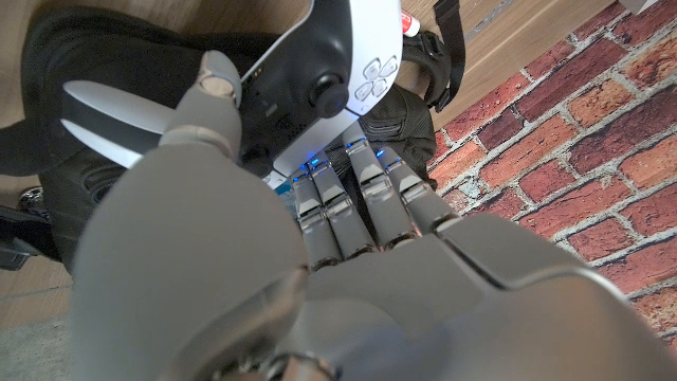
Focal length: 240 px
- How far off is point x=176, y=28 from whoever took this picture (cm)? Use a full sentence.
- The camera sees point x=176, y=28 at a depth of 19.6 cm.
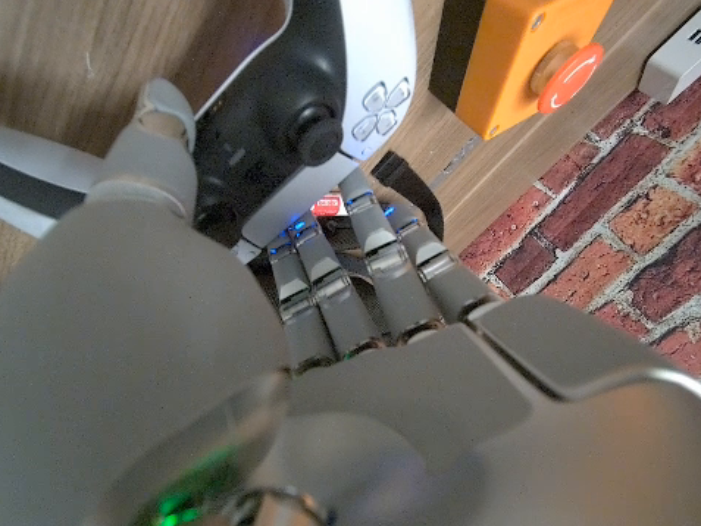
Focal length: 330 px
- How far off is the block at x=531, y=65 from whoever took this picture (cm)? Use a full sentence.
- The camera sees the block at x=531, y=65 at a depth of 20.7 cm.
